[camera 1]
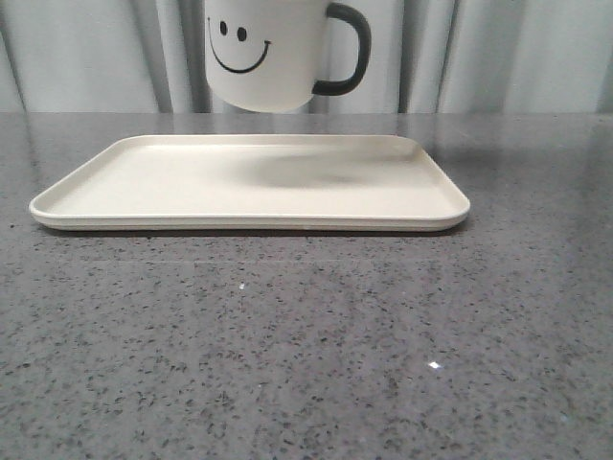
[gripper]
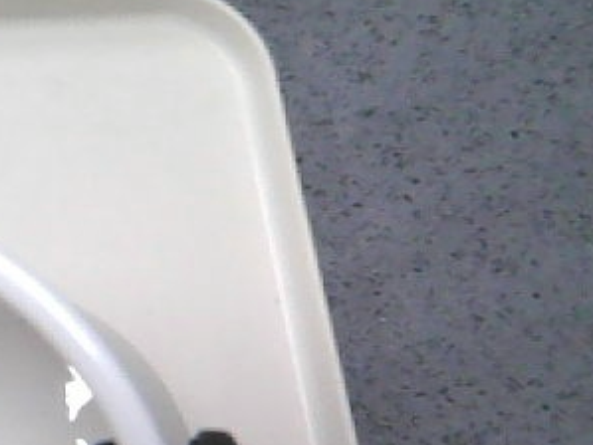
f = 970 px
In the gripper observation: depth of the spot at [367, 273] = 32 centimetres.
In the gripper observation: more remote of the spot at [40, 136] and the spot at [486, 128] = The spot at [486, 128].
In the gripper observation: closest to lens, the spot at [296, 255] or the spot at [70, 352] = The spot at [70, 352].
